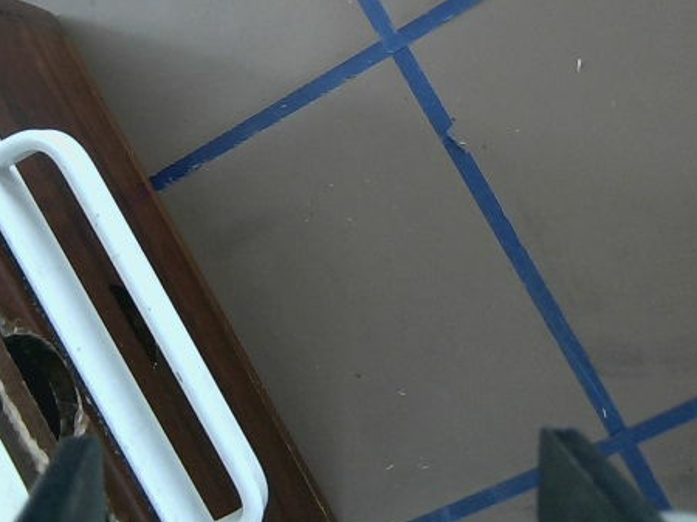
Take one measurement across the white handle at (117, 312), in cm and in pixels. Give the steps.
Physical size ~ 3.8 cm
Opposite edges: (63, 343), (162, 288)
Size in pixels = sqrt((162 - 63)**2 + (343 - 288)**2) = 113 px
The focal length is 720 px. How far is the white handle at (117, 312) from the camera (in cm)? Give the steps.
Distance from the camera = focal length * physical size / size in pixels = 720 * 3.8 / 113 = 24.2 cm
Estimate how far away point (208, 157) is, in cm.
41.0
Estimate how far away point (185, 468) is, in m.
0.285
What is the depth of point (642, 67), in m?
0.362
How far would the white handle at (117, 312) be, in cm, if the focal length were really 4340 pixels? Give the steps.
Distance from the camera = focal length * physical size / size in pixels = 4340 * 3.8 / 113 = 145.9 cm
